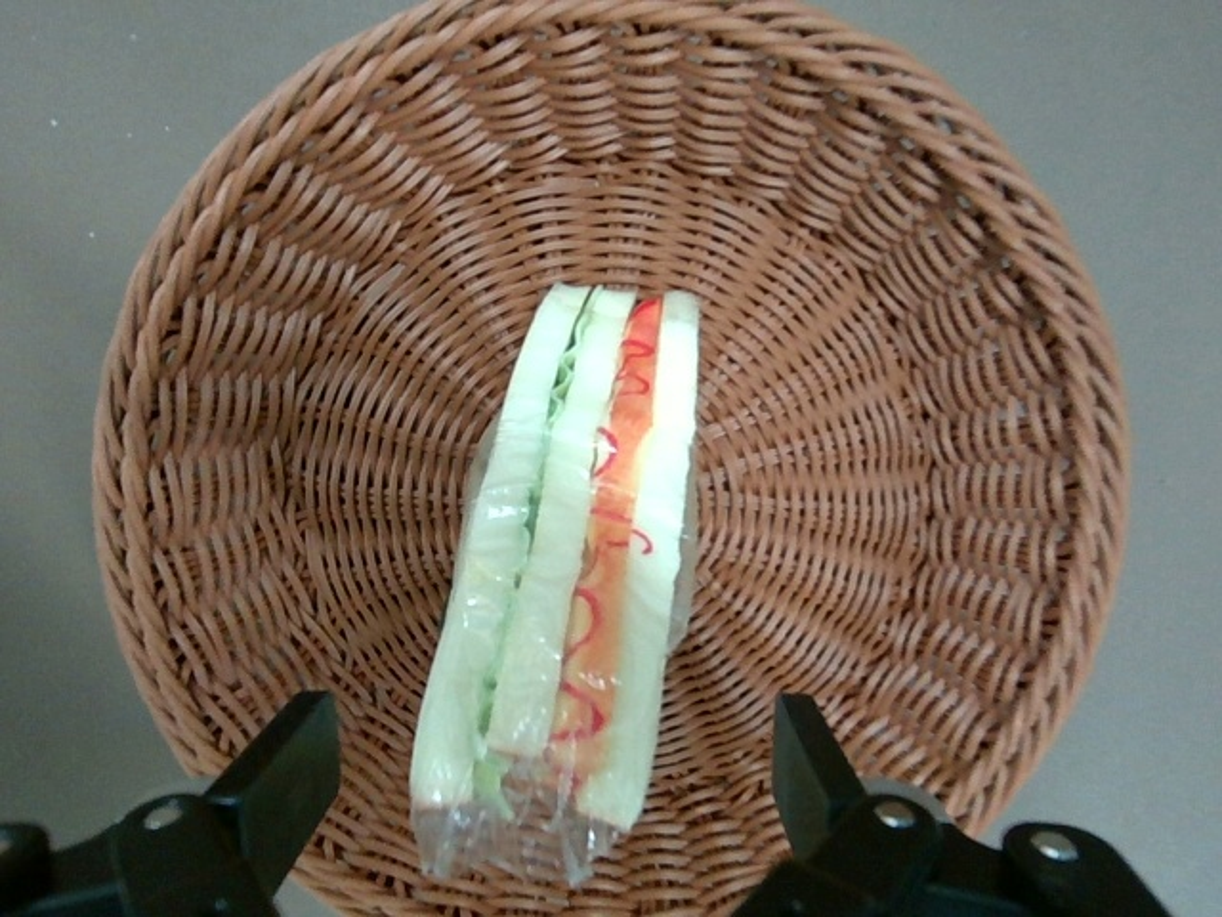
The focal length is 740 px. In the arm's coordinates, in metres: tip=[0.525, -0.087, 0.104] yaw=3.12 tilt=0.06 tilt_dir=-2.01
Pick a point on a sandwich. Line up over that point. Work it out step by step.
Sandwich: pixel (566, 593)
Spot straight below the gripper: (561, 705)
Error right in the image ≈ 0.001 m
Error up in the image ≈ 0.025 m
Image right, in the arm's axes = (cos(yaw), sin(yaw)) = (cos(3.12), sin(3.12)) = (-1.000, 0.022)
Image up, in the arm's axes = (-sin(yaw), cos(yaw)) = (-0.022, -1.000)
Move = error right * image right + error up * image up = 0.001 * (-1.000, 0.022) + 0.025 * (-0.022, -1.000) = (-0.002, -0.025) m
Goal = tip + move = (0.525, -0.087) + (-0.002, -0.025) = (0.523, -0.112) m
Distance to move = sqrt((-0.002)^2 + (-0.025)^2) = 0.025 m
Lined up before moving (within 0.02 m)? 0.025 >= 0.02, so no
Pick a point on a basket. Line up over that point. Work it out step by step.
Basket: pixel (917, 306)
Spot straight below the gripper: (561, 705)
Error right in the image ≈ 0.113 m
Error up in the image ≈ 0.094 m
Image right, in the arm's axes = (cos(yaw), sin(yaw)) = (cos(3.12), sin(3.12)) = (-1.000, 0.022)
Image up, in the arm's axes = (-sin(yaw), cos(yaw)) = (-0.022, -1.000)
Move = error right * image right + error up * image up = 0.113 * (-1.000, 0.022) + 0.094 * (-0.022, -1.000) = (-0.115, -0.092) m
Goal = tip + move = (0.525, -0.087) + (-0.115, -0.092) = (0.410, -0.179) m
Distance to move = sqrt((-0.115)^2 + (-0.092)^2) = 0.147 m
Lined up before moving (within 0.02 m)? 0.147 >= 0.02, so no
